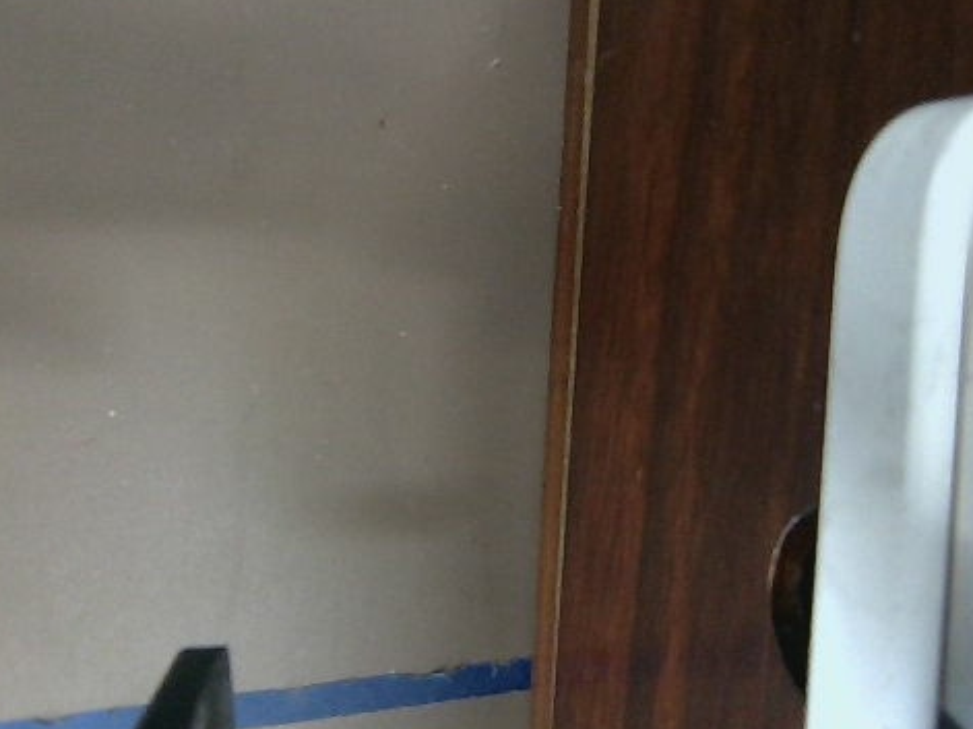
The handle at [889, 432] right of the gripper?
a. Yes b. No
a.
